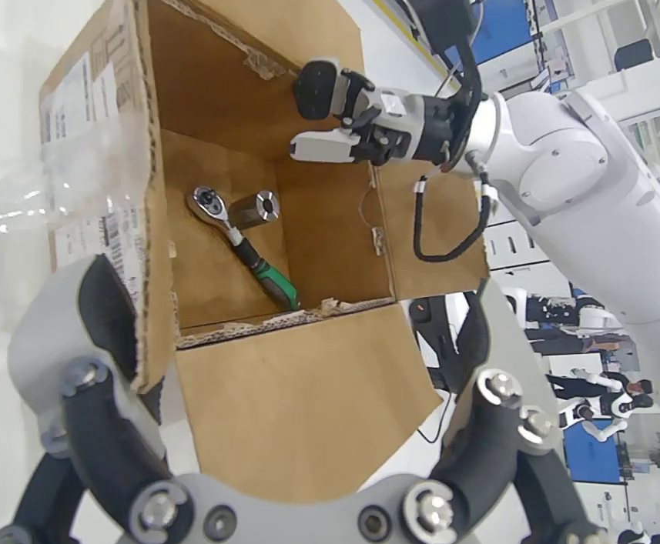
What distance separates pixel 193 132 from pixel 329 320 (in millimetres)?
267

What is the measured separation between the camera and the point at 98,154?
0.744ft

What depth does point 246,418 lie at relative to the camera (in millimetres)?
214

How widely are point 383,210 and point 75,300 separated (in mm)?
397

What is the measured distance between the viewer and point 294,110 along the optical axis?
399 millimetres

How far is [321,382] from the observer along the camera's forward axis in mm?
280

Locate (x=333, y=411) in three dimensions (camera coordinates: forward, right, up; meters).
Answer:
(0.280, 0.002, -0.105)

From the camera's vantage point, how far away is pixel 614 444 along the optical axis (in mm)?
4756

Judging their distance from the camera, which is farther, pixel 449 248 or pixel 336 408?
pixel 449 248

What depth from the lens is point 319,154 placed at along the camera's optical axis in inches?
11.82

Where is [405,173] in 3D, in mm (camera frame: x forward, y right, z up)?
(463, 93, 122)

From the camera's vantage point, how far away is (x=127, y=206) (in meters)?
0.208

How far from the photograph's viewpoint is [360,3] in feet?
8.515

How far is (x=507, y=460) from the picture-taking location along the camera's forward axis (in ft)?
0.244

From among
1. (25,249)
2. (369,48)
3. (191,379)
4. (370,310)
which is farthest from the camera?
(369,48)

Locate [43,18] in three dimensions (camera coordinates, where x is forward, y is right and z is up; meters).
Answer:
(0.296, -0.261, 0.232)

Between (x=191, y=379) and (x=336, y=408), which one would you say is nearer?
(x=191, y=379)

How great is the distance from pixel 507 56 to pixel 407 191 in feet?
15.976

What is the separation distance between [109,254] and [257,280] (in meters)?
0.250

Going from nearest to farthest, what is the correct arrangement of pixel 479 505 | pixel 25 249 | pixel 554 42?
pixel 479 505 < pixel 25 249 < pixel 554 42

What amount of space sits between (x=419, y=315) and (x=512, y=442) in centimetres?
233.7

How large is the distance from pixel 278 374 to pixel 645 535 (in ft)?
20.840

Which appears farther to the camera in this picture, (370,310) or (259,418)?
(370,310)
